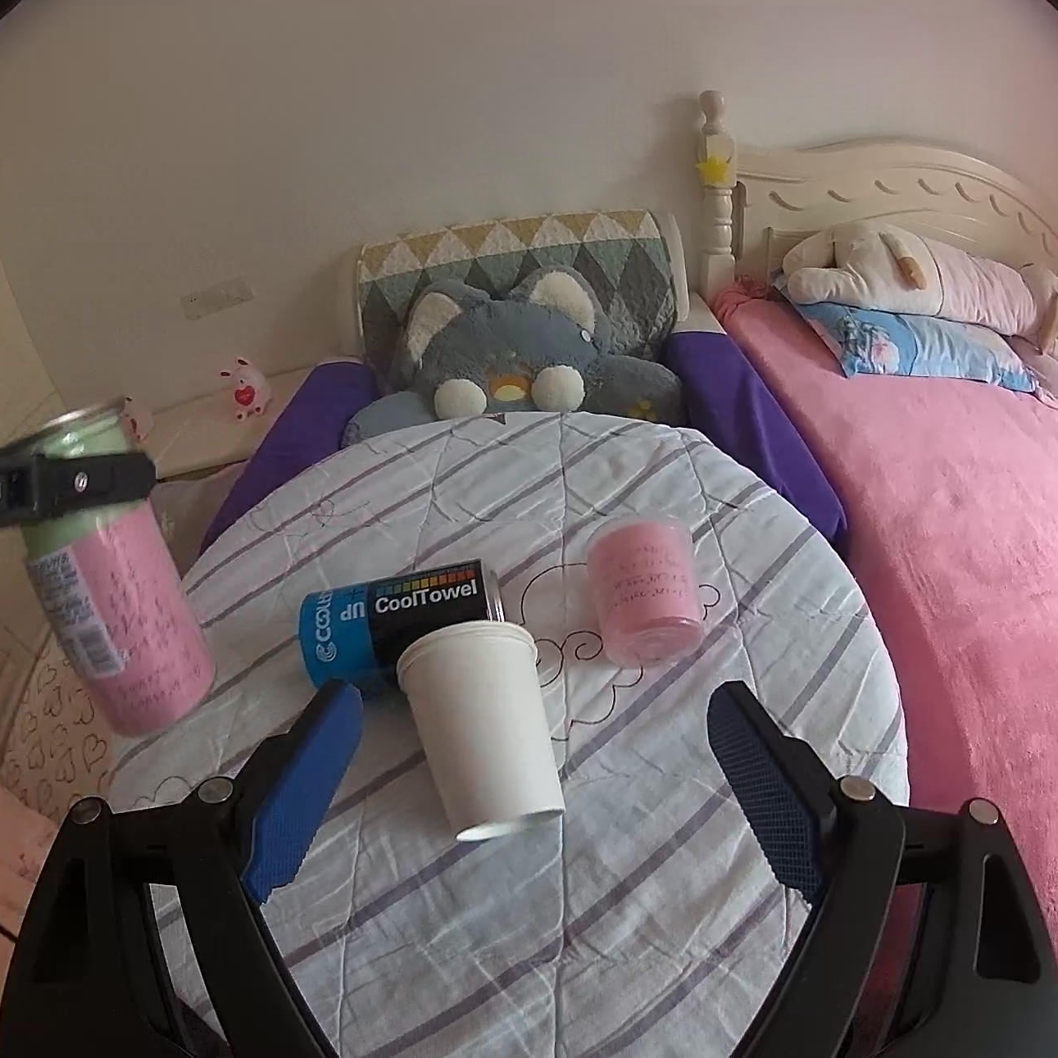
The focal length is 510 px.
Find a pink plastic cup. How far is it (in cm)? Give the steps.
Location: (639, 560)
Edge pixels: (633, 517), (657, 662)
Apparent size = √((657 - 633)² + (662 - 517)²) = 147 px
Actual size ≈ 8.2 cm
Depth = focal length × actual size / apparent size = 510 × 8.2 / 147 = 28.4 cm
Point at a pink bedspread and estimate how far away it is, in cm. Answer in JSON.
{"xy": [953, 505], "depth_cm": 52.3}
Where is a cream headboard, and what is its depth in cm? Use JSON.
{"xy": [767, 202], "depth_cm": 86.1}
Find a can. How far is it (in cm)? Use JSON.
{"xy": [357, 630], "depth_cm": 25.5}
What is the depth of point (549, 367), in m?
0.87
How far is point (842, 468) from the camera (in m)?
0.61
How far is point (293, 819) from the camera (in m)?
0.07
